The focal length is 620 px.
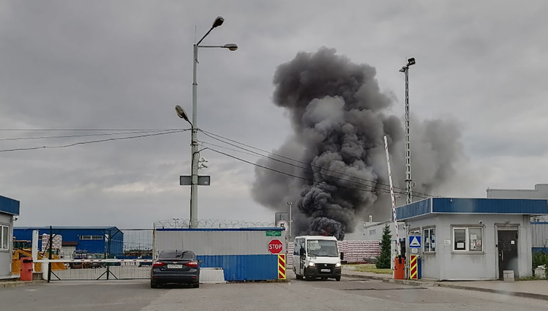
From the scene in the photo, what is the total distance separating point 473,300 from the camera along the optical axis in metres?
16.7

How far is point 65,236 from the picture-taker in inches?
2527

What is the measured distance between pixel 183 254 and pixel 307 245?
10446mm

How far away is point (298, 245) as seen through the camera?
110 ft

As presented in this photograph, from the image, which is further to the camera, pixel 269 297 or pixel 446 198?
pixel 446 198

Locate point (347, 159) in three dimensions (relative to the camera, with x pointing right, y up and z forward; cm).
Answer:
(870, -45, 7394)

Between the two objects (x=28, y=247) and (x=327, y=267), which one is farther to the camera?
(x=28, y=247)

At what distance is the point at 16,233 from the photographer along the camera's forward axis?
6191 cm

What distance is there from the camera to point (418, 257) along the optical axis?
29.3 m

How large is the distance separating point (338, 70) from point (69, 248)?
38.5 meters

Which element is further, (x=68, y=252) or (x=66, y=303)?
(x=68, y=252)

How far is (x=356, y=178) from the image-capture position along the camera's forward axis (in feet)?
240

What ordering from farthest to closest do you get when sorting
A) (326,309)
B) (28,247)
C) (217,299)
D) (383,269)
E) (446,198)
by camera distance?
1. (28,247)
2. (383,269)
3. (446,198)
4. (217,299)
5. (326,309)

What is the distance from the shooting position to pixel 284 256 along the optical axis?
1089 inches

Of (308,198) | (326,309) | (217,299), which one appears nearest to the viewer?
(326,309)

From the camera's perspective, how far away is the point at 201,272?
26547 millimetres

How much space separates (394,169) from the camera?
79.0m

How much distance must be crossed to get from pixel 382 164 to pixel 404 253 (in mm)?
42048

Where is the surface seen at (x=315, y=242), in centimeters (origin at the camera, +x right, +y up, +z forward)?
(213, -445, 3200)

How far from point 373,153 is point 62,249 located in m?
37.1

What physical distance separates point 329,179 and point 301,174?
5.94 metres

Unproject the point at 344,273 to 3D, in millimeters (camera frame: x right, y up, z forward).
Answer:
(4558, -7638, 40406)

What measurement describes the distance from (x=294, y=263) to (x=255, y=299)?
1852 centimetres
